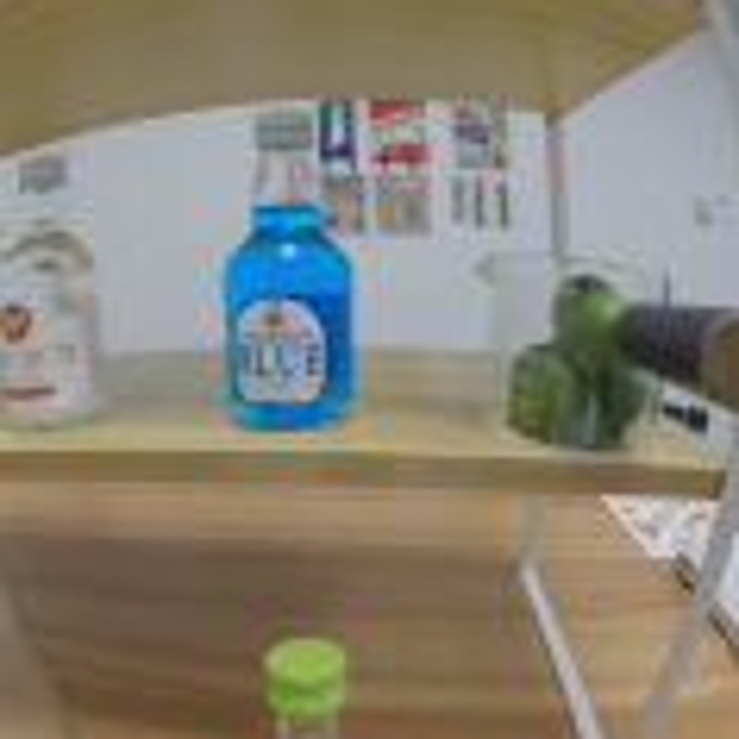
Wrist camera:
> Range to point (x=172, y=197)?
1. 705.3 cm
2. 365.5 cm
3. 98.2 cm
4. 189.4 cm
4. 189.4 cm
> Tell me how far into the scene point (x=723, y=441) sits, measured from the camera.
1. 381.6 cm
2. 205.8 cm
2. 205.8 cm
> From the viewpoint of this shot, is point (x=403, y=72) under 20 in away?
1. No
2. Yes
2. Yes
